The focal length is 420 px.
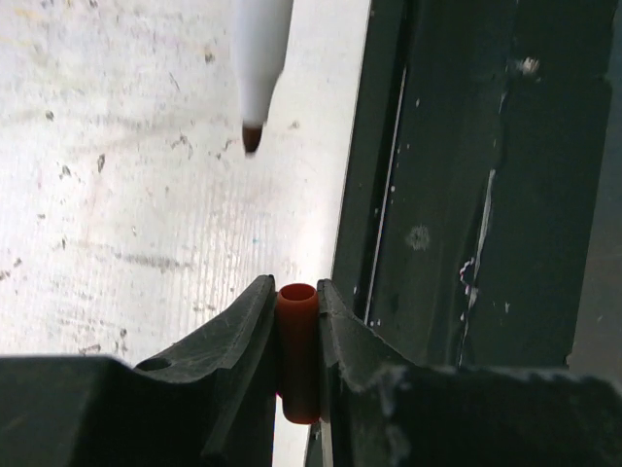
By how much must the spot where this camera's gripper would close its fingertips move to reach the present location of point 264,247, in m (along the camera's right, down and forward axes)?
(-0.025, -0.010, 0.120)

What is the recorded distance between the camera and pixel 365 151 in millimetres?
271

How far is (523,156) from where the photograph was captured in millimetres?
269

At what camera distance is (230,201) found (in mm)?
269

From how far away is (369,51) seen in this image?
0.27m

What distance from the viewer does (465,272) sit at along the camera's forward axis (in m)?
0.27

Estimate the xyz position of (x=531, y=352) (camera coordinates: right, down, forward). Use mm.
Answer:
(142, 77, 268)

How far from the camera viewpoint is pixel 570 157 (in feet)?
0.88

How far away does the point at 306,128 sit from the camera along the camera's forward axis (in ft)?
0.88

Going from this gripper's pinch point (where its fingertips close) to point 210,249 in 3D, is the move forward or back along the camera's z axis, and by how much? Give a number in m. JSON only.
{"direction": "forward", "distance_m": 0.119}

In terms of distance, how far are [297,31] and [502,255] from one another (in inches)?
7.65

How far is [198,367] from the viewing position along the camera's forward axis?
0.07 m

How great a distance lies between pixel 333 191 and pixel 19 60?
21.8 centimetres

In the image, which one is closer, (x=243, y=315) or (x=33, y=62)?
(x=243, y=315)

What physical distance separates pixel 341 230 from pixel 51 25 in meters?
0.23

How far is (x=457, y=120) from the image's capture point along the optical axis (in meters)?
0.27

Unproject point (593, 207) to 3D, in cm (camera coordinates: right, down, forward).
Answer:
(18.3, -1.7, 26.9)

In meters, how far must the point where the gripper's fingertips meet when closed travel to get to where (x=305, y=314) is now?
0.04

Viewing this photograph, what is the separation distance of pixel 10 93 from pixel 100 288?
0.14 m

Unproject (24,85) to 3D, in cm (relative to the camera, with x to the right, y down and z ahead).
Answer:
(-18.3, -9.5, 26.8)

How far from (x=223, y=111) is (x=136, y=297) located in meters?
0.13

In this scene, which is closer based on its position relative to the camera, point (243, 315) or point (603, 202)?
point (243, 315)

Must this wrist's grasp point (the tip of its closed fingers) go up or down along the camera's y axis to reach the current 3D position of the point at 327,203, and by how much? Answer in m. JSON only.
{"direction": "up", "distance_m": 0.038}

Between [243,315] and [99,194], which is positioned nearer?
[243,315]

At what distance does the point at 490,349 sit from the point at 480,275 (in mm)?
48
